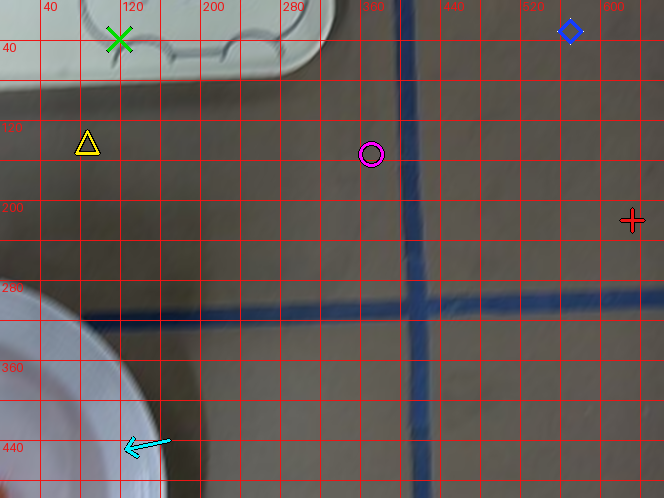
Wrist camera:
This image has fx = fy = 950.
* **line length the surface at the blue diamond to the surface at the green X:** 23.2 centimetres
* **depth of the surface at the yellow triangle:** 49.3 centimetres
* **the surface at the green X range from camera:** 48.9 centimetres
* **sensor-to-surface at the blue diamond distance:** 49.0 centimetres
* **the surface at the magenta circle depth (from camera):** 49.3 centimetres
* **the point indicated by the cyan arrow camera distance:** 47.0 centimetres
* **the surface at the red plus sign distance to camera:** 49.4 centimetres
